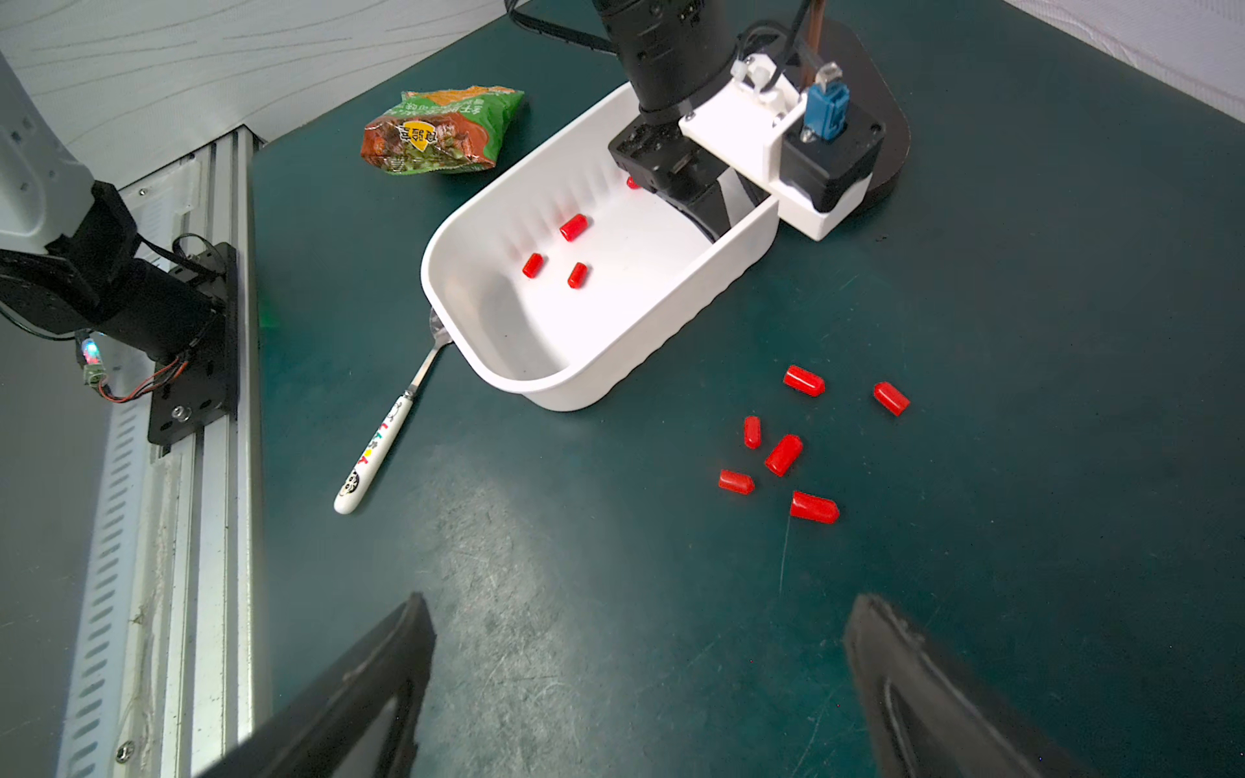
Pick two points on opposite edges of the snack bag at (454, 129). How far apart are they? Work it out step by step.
True span ≈ 12.2 cm
Opposite edges: (364, 131), (507, 129)
Apparent span = sqrt((507 - 364)^2 + (131 - 129)^2) = 143 px
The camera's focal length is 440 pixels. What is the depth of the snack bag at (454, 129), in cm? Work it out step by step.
Depth = focal length * true span / apparent span = 440 * 12.2 / 143 = 37.5 cm
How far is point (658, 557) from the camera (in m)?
0.258
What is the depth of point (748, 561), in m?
0.249
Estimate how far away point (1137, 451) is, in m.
0.237
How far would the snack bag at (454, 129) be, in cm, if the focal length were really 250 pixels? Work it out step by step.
Depth = focal length * true span / apparent span = 250 * 12.2 / 143 = 21.3 cm
